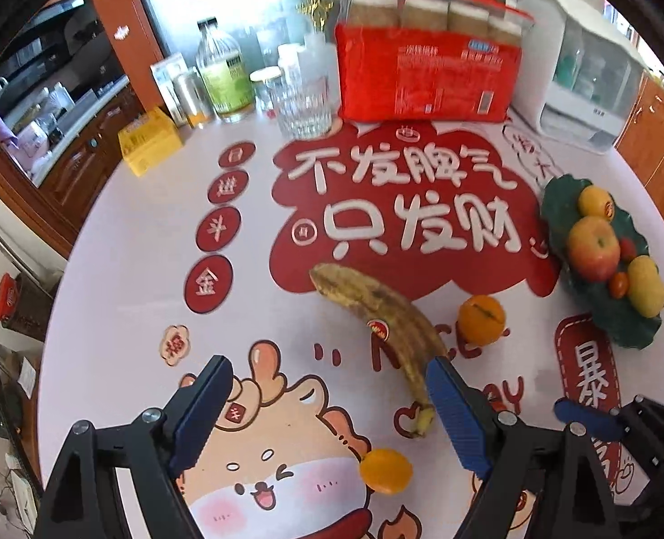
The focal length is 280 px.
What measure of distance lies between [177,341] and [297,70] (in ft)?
1.343

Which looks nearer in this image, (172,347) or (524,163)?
(172,347)

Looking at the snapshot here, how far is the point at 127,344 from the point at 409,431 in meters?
0.278

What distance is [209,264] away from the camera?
261mm

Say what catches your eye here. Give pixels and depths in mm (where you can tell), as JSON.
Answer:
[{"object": "green leaf-shaped plate", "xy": [566, 197]}, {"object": "glass", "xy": [302, 100]}, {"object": "yellow box", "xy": [149, 140], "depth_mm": 342}, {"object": "apple", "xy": [594, 249]}, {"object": "red snack bag", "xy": [426, 75], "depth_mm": 281}, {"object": "mandarin", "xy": [481, 320], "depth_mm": 178}]

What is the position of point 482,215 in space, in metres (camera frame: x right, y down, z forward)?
(0.162, -0.060, 0.264)

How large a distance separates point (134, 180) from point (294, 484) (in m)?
0.486

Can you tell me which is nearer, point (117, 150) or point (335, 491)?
point (335, 491)

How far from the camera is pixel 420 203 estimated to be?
275 millimetres

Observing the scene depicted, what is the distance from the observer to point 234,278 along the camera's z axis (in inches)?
9.82

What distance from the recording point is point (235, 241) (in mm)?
271

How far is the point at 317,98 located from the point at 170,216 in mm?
255

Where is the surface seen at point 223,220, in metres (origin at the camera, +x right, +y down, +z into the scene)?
(-0.119, -0.056, 0.288)

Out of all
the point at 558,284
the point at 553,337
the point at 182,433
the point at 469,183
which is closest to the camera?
the point at 182,433

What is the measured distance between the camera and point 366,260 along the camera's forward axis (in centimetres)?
24.7

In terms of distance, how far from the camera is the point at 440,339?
17.7cm

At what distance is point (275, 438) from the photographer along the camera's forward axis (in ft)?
0.581

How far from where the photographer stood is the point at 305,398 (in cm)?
19.2
